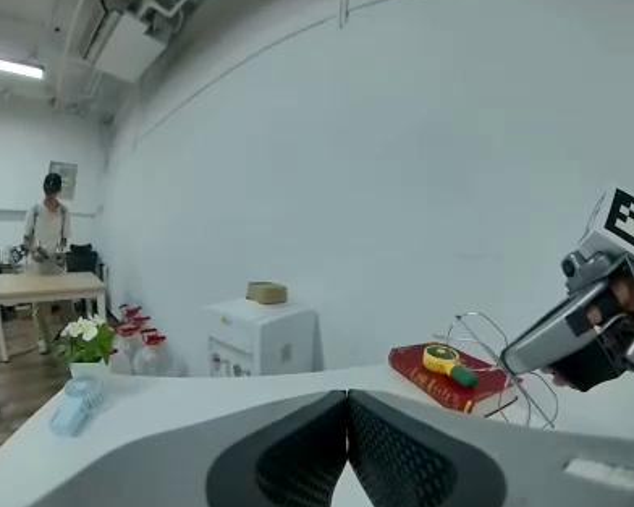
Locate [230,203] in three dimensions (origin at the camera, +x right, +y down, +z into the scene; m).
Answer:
(-0.458, -0.265, 1.273)

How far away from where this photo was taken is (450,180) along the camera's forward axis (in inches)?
25.99

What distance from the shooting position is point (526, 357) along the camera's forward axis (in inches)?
5.58

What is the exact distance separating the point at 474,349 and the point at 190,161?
1899mm

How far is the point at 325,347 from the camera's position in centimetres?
90.0

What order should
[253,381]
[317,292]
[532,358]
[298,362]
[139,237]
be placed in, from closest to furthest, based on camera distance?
[532,358]
[253,381]
[298,362]
[317,292]
[139,237]

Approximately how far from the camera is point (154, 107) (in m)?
2.188

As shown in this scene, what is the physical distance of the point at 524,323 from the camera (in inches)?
20.46

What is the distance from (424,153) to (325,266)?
1.712ft

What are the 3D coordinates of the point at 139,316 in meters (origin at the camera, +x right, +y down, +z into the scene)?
(-1.516, 0.511, 1.853)

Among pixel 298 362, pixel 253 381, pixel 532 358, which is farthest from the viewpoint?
pixel 298 362

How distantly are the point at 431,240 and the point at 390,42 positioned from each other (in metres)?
0.799

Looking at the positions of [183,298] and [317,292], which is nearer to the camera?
[317,292]

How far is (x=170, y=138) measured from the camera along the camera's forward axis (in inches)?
72.37

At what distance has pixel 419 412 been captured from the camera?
7.3cm

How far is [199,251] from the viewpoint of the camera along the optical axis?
144.6 centimetres

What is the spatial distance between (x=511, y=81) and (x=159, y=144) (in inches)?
99.18

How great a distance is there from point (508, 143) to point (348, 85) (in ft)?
2.101

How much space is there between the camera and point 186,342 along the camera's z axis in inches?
61.49

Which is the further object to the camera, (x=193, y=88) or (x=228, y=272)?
(x=193, y=88)

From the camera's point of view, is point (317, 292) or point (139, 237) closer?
point (317, 292)

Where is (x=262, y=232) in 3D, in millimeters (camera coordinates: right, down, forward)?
(-247, -96, 1116)

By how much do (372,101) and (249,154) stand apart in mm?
663
